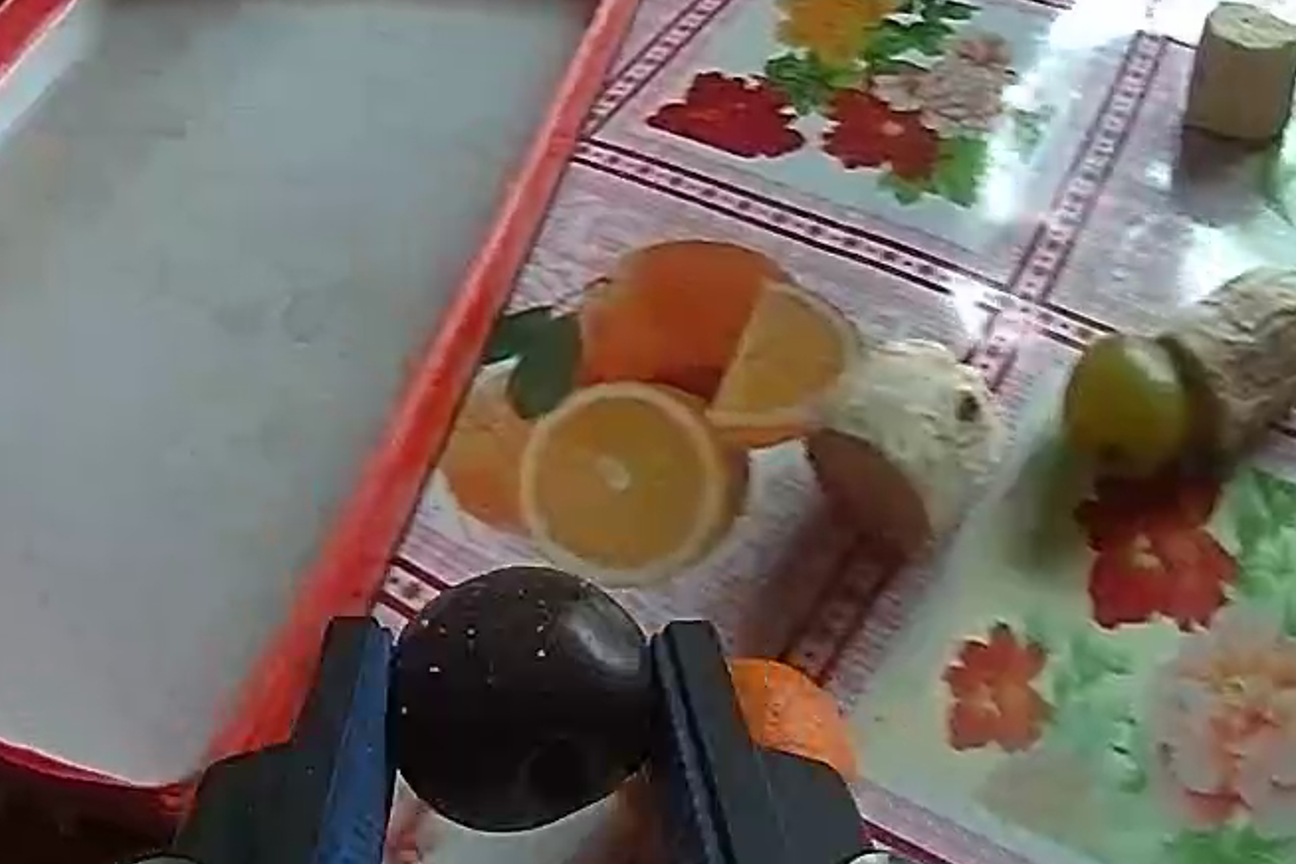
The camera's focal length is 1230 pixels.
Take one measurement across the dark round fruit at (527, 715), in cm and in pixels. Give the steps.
Actual span ≈ 2.8 cm
Edges: (527, 567), (527, 829)
Span in the image = 829 - 567 = 262 px
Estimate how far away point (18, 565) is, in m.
0.251
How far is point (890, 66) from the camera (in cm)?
31.7
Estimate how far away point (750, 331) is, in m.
0.262
